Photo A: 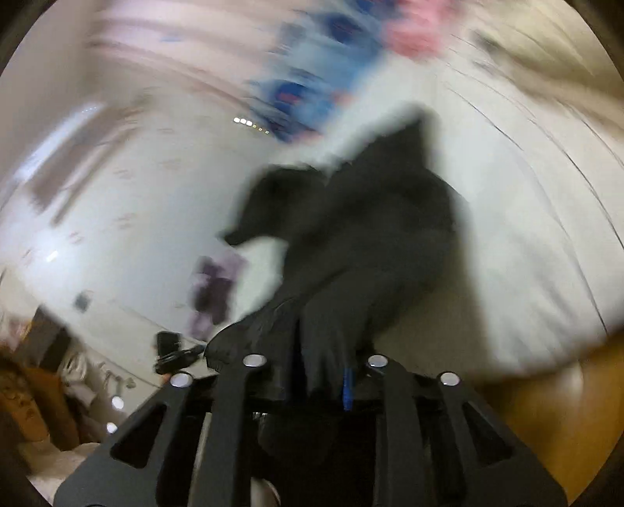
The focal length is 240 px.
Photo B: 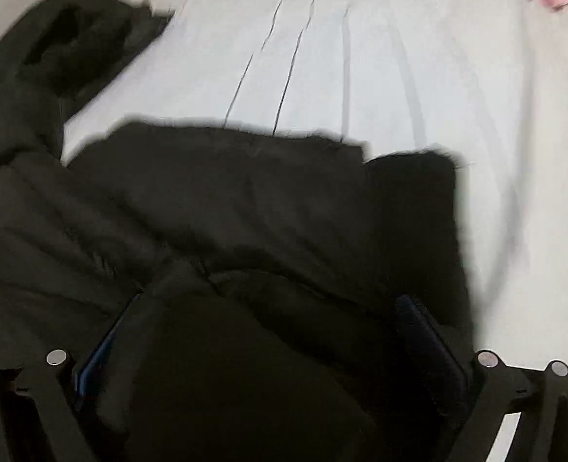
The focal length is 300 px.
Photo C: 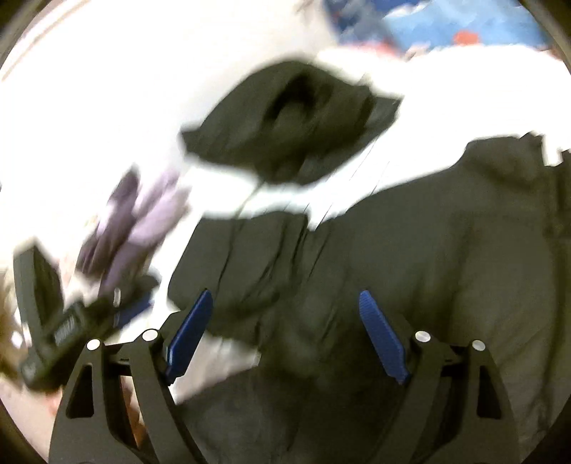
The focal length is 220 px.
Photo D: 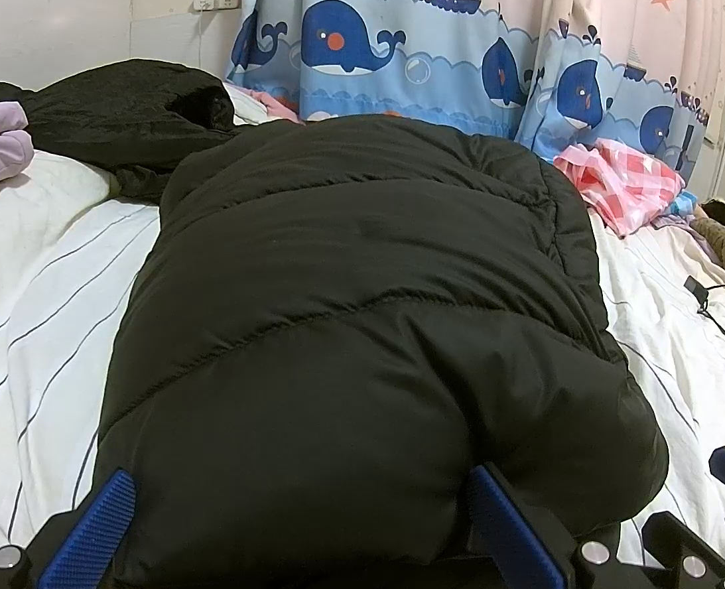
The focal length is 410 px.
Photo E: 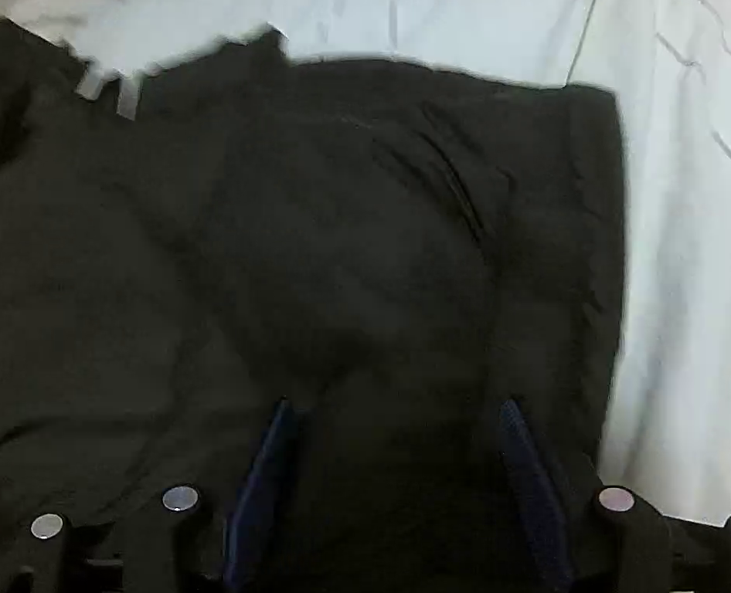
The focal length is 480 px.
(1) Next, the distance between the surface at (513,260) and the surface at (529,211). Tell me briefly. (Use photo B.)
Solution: 3.8cm or so.
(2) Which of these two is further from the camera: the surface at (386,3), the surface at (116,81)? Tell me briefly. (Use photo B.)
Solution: The surface at (116,81) lies farther out.
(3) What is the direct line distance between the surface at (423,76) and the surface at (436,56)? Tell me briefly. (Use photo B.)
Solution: About 4.0cm, straight-line.
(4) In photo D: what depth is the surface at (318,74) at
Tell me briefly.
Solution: I'd estimate 97.9cm.
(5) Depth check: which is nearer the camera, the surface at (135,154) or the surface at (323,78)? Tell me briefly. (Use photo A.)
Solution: The surface at (323,78).
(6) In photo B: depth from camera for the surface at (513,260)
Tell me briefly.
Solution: 13.3cm, roughly.
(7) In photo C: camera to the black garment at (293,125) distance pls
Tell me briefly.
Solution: I'd say 38.8cm.
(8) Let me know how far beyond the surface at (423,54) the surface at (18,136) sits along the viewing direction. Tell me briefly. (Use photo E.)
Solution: About 23.7cm further away.
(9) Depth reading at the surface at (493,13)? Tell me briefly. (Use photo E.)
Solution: Somewhere near 26.3cm.
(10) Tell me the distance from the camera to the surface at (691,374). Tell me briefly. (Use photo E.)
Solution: Maybe 12.8cm.
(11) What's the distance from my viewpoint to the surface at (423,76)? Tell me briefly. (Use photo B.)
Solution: It's roughly 22.6cm from the lens.
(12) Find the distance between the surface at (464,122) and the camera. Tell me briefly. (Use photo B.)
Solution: Around 19.6cm.
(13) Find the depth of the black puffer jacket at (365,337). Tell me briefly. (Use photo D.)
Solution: I'd estimate 10.6cm.
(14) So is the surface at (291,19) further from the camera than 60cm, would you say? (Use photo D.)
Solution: yes
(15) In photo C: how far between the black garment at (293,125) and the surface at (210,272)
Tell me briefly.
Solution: 30.2cm
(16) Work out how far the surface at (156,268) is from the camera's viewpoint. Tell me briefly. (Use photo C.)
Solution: Estimated at 39.1cm.
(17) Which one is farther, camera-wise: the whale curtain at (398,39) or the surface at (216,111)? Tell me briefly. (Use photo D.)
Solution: The whale curtain at (398,39) is the farther one.
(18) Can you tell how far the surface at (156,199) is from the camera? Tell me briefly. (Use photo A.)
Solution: Maybe 130.0cm.
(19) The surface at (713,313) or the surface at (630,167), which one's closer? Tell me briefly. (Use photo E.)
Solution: The surface at (713,313), I think.
